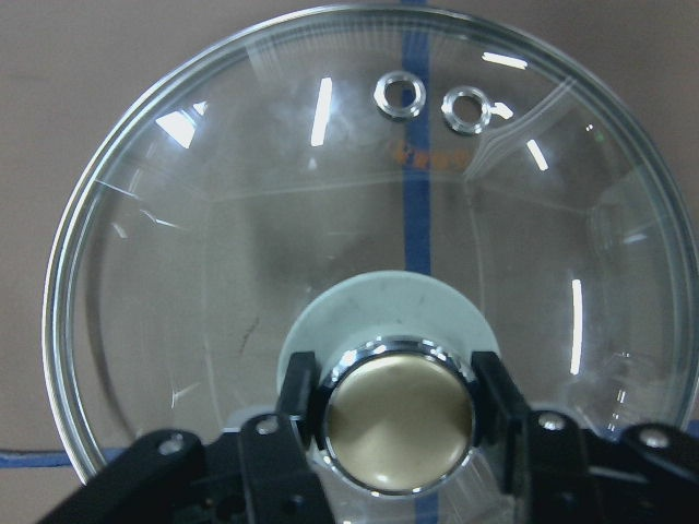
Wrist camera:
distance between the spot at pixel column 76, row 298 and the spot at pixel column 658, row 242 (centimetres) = 22.0
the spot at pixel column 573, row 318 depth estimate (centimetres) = 20.1
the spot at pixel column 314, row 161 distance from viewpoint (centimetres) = 19.0
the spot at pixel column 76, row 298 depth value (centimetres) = 19.3
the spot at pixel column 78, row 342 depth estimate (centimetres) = 19.6
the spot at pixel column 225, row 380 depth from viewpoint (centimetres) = 20.4
